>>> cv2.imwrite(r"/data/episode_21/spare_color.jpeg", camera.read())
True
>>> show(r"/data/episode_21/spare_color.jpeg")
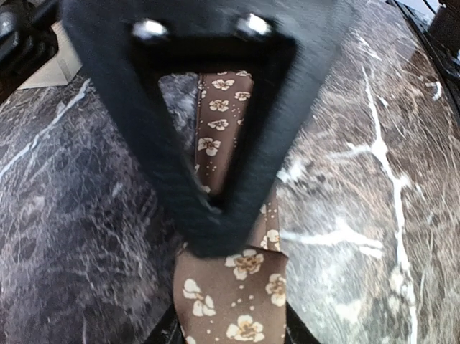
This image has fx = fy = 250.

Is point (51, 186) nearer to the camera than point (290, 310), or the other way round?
point (290, 310)
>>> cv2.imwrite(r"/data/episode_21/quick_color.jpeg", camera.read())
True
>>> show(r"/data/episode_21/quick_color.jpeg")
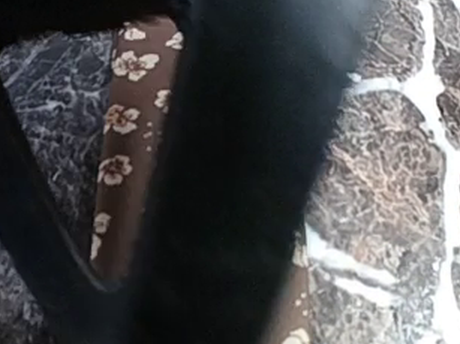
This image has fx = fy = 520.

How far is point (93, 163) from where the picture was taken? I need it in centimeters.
13.1
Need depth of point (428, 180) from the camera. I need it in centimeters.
13.7
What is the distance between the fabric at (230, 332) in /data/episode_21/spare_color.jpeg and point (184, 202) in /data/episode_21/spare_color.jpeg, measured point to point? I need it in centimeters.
3.8
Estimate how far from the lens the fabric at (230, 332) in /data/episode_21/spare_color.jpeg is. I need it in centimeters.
5.7
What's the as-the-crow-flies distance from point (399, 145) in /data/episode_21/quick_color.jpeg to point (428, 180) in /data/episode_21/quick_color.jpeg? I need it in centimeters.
1.3
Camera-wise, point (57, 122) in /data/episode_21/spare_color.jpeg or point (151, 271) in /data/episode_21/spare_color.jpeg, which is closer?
point (151, 271) in /data/episode_21/spare_color.jpeg
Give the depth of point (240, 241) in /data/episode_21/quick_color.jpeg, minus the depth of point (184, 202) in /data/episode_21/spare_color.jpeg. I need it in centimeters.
-3.3
